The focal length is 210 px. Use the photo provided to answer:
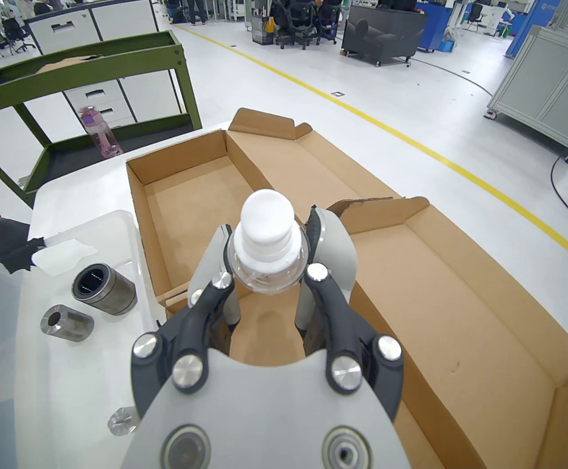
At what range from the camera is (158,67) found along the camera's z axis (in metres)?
0.572

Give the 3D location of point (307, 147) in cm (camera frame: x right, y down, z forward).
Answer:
(8.1, -21.0, 55.9)

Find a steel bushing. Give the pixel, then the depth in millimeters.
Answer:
[66,322], 253 millimeters

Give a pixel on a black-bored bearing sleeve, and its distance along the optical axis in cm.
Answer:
(104,289), 25.7 cm

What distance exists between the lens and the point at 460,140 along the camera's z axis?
1715 mm

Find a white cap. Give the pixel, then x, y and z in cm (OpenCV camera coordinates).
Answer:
(268, 235), at (-0.3, 0.3, 7.6)

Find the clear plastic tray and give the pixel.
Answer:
[80,249]

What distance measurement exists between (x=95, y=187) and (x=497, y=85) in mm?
4709

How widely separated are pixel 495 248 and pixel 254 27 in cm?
480.8

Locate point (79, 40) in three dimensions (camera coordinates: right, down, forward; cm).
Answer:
(-134.2, -126.8, 128.3)

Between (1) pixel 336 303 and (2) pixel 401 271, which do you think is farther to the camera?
(2) pixel 401 271

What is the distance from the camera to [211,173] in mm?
478

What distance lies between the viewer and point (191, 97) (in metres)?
0.650

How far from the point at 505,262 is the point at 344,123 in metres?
1.506

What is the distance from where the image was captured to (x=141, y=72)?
566mm

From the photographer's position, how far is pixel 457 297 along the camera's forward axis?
290 mm

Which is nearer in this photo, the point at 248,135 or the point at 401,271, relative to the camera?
the point at 401,271

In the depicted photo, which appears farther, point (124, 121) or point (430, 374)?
point (124, 121)

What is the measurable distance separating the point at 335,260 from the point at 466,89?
3864mm

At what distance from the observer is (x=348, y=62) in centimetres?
298.4

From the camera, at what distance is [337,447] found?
44 mm
